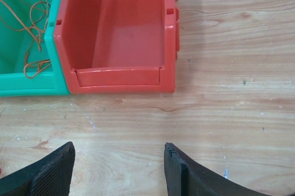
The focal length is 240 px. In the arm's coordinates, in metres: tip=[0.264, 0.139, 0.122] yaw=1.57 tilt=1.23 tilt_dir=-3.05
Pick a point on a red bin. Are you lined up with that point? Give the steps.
Red bin: pixel (118, 79)
Where the gripper would land, going straight down: (150, 172)
Gap right in the image ≈ -0.024 m
Gap up in the image ≈ 0.092 m
Image right, in the arm's axes = (cos(yaw), sin(yaw)) = (cos(1.57), sin(1.57)) = (0.001, 1.000)
Image up, in the arm's axes = (-sin(yaw), cos(yaw)) = (-1.000, 0.001)
Move = gap right × image right + gap up × image up = -0.024 × (0.001, 1.000) + 0.092 × (-1.000, 0.001) = (-0.092, -0.024) m
Target = tip + move = (0.264, 0.139) + (-0.092, -0.024) = (0.172, 0.115) m
Length of the move = √((-0.092)² + (-0.024)²) = 0.095 m
Lined up (within 0.02 m)? 0.095 ≥ 0.02, so no
